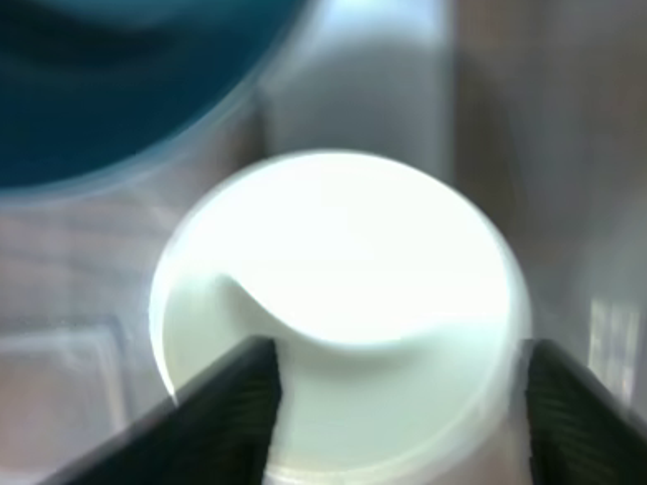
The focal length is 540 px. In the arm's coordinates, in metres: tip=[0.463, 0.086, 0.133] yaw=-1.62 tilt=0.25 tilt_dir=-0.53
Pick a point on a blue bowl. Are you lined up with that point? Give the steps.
Blue bowl: pixel (27, 95)
Going straight down, the gripper lands at: (357, 197)
Error right in the picture ≈ -0.103 m
Error up in the picture ≈ 0.047 m
Picture right, in the arm's axes = (cos(yaw), sin(yaw)) = (cos(-1.62), sin(-1.62)) = (-0.049, -0.999)
Picture up, in the arm's axes = (-sin(yaw), cos(yaw)) = (0.999, -0.049)
Move = error right * picture right + error up * picture up = -0.103 * (-0.049, -0.999) + 0.047 * (0.999, -0.049) = (0.052, 0.101) m
Target = tip + move = (0.463, 0.086) + (0.052, 0.101) = (0.515, 0.187) m
Length of the move = sqrt(0.052^2 + 0.101^2) = 0.114 m
Lined up (within 0.02 m)? 0.114 >= 0.02, so no
